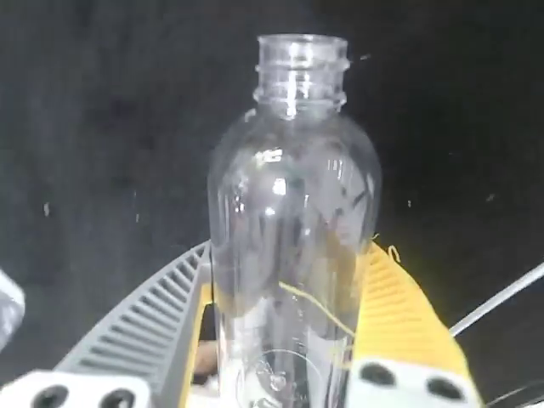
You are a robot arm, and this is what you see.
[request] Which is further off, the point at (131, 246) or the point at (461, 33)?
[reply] point at (131, 246)
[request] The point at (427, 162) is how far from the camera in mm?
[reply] 132
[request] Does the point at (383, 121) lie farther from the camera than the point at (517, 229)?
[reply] No.
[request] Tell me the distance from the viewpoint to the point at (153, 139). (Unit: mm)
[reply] 130
